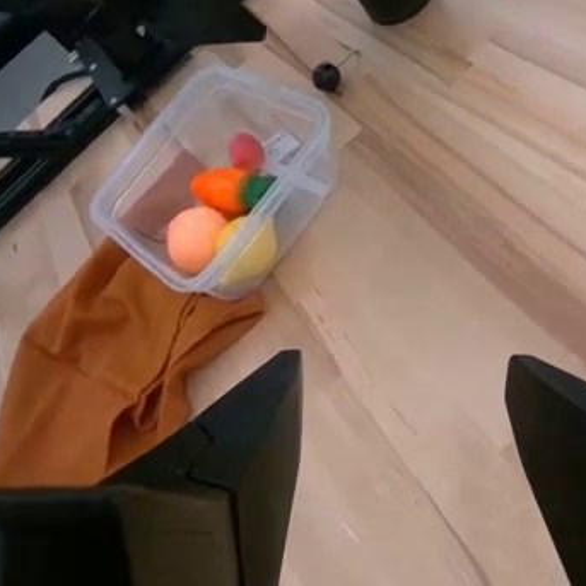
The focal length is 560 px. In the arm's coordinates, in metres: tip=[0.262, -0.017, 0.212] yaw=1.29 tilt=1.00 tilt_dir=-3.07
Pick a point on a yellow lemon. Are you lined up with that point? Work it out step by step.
Yellow lemon: at (246, 245)
Going straight down, the gripper lands at: (572, 528)
Gap right in the image ≈ -0.166 m
Gap up in the image ≈ 0.181 m
Image right, in the arm's axes = (cos(yaw), sin(yaw)) = (cos(1.29), sin(1.29)) = (0.277, 0.961)
Image up, in the arm's axes = (-sin(yaw), cos(yaw)) = (-0.961, 0.277)
Move = gap right × image right + gap up × image up = -0.166 × (0.277, 0.961) + 0.181 × (-0.961, 0.277) = (-0.220, -0.109) m
Target = tip + move = (0.262, -0.017) + (-0.220, -0.109) = (0.042, -0.126) m
Distance to move = √((-0.220)² + (-0.109)²) = 0.246 m
Lined up (within 0.02 m)? 0.246 ≥ 0.02, so no
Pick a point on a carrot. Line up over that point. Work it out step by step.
Carrot: at (224, 188)
Going straight down, the gripper lands at: (572, 528)
Gap right in the image ≈ -0.204 m
Gap up in the image ≈ 0.256 m
Image right, in the arm's axes = (cos(yaw), sin(yaw)) = (cos(1.29), sin(1.29)) = (0.277, 0.961)
Image up, in the arm's axes = (-sin(yaw), cos(yaw)) = (-0.961, 0.277)
Move = gap right × image right + gap up × image up = -0.204 × (0.277, 0.961) + 0.256 × (-0.961, 0.277) = (-0.303, -0.125) m
Target = tip + move = (0.262, -0.017) + (-0.303, -0.125) = (-0.041, -0.142) m
Distance to move = √((-0.303)² + (-0.125)²) = 0.328 m
Already lined up (within 0.02 m)? 0.328 ≥ 0.02, so no
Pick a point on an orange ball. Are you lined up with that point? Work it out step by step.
Orange ball: at (197, 236)
Going straight down, the gripper lands at: (572, 528)
Gap right in the image ≈ -0.221 m
Gap up in the image ≈ 0.212 m
Image right, in the arm's axes = (cos(yaw), sin(yaw)) = (cos(1.29), sin(1.29)) = (0.277, 0.961)
Image up, in the arm's axes = (-sin(yaw), cos(yaw)) = (-0.961, 0.277)
Move = gap right × image right + gap up × image up = -0.221 × (0.277, 0.961) + 0.212 × (-0.961, 0.277) = (-0.265, -0.154) m
Target = tip + move = (0.262, -0.017) + (-0.265, -0.154) = (-0.003, -0.171) m
Distance to move = √((-0.265)² + (-0.154)²) = 0.306 m
Lined up (within 0.02 m)? 0.306 ≥ 0.02, so no
